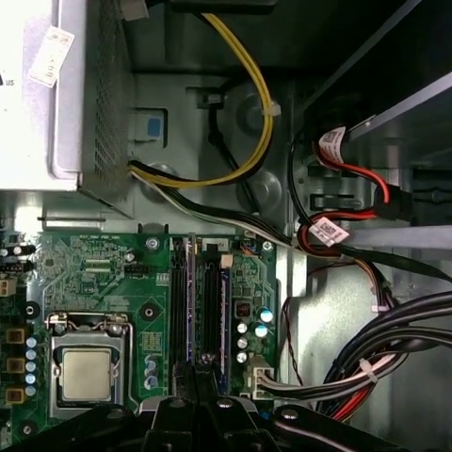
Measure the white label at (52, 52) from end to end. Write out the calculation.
Real span ≈ 1.5 cm
Edge pixels: (40, 83), (62, 30)
Span in the image = √((62 - 40)² + (83 - 30)²) = 57 px
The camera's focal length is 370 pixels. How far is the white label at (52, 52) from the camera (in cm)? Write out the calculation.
Distance from the camera = focal length · real span / span in the image = 370 · 1.5 / 57 = 9.7 cm
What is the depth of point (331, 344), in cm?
25.5
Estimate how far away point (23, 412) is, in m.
0.23
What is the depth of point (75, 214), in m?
0.21
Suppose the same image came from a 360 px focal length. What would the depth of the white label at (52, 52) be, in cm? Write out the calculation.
Distance from the camera = focal length · real span / span in the image = 360 · 1.5 / 57 = 9.5 cm
